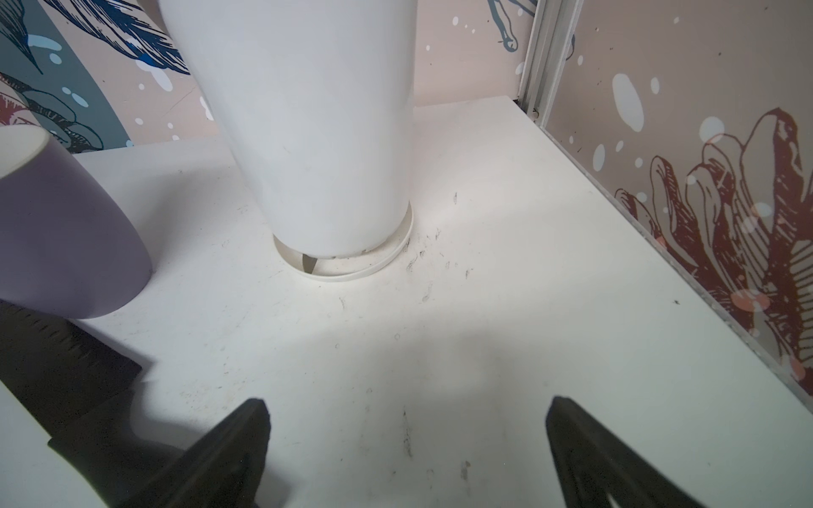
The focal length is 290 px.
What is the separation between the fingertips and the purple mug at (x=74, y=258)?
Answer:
0.225 m
